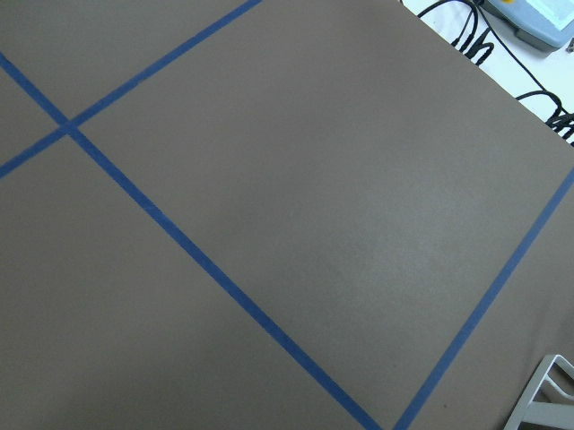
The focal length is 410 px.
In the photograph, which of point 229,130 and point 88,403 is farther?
point 229,130

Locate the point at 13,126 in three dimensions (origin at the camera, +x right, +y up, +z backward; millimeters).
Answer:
(-246, 78, -370)

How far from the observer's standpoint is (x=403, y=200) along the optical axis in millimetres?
421

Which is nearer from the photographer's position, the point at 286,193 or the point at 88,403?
the point at 88,403

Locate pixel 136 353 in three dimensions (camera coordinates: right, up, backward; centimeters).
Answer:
(-11.9, -11.0, -32.6)

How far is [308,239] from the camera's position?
387 millimetres

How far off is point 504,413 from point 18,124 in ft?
1.653

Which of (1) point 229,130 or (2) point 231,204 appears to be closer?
(2) point 231,204

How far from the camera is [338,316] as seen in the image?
367mm

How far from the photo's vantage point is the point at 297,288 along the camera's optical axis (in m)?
0.368

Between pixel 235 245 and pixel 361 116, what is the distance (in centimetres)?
19.9

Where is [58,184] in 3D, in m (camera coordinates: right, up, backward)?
(-0.199, 0.025, -0.360)

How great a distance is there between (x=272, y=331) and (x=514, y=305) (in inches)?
9.45

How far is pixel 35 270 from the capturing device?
13.10 inches

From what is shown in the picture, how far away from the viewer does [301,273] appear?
14.73 inches

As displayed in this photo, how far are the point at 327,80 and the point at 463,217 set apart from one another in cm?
20.5

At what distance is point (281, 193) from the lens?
15.66 inches

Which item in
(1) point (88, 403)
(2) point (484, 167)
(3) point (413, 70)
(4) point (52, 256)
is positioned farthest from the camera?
(3) point (413, 70)

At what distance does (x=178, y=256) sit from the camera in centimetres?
35.9

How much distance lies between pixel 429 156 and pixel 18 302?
0.404m

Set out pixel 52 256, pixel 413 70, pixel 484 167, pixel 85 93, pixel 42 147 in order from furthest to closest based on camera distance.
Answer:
pixel 413 70, pixel 484 167, pixel 85 93, pixel 42 147, pixel 52 256

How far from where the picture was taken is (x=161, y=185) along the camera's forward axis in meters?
0.377

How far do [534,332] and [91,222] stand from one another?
0.422 m
